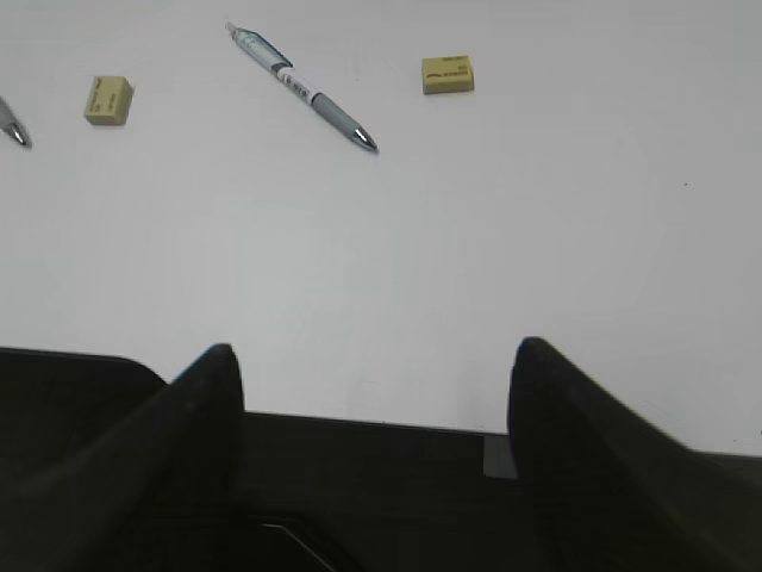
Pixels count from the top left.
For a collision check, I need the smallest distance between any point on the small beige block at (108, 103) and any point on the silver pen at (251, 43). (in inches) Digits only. 3.0
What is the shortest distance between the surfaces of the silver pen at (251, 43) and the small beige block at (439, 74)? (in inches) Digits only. 2.0
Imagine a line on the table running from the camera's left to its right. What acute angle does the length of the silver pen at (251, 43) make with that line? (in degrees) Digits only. 45
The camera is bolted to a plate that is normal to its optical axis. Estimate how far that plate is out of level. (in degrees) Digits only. 20
